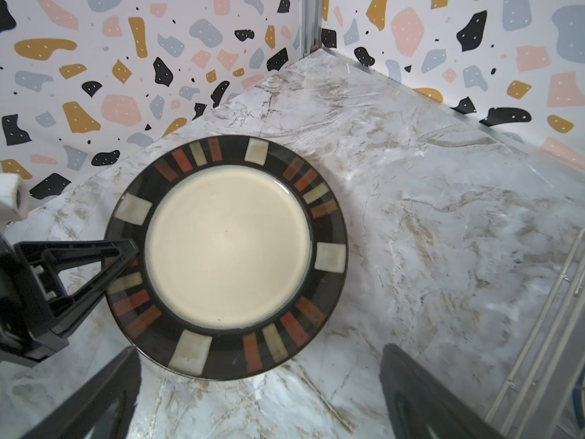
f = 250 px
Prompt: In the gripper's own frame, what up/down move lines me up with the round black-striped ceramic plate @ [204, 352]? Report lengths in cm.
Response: Down: 8.5 centimeters.

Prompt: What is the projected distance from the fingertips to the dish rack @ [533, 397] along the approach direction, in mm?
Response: About 54 millimeters.

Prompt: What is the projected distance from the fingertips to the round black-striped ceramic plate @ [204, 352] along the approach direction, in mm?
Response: About 65 millimeters.

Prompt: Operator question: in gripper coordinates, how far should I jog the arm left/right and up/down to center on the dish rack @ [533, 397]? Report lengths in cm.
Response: Right: 21.5 centimeters; down: 11.8 centimeters.

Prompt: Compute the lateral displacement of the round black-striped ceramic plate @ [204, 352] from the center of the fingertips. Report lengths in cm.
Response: Left: 4.5 centimeters.

